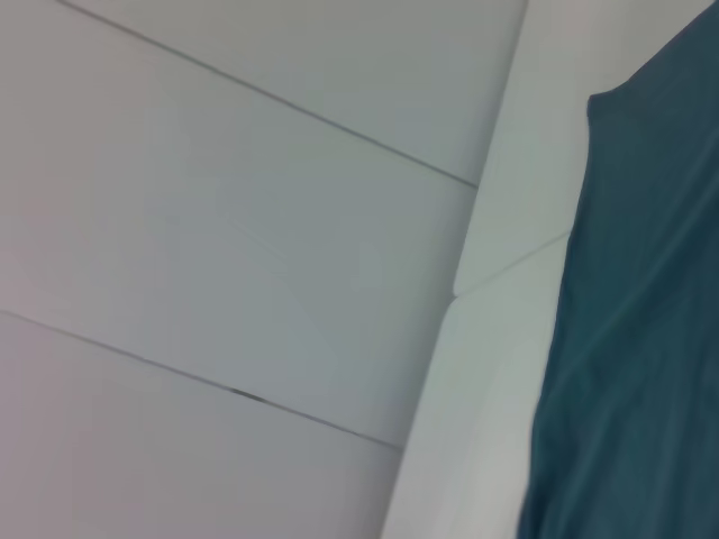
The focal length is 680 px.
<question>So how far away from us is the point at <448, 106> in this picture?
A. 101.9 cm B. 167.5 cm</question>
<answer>A. 101.9 cm</answer>
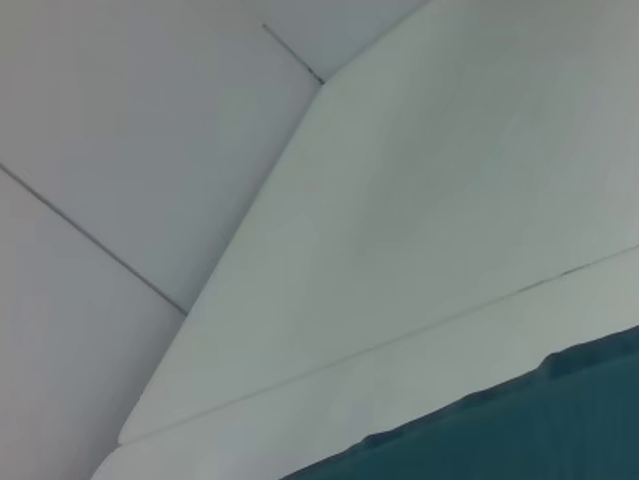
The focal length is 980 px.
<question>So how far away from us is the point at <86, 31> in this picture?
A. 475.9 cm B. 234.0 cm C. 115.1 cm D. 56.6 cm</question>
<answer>C. 115.1 cm</answer>
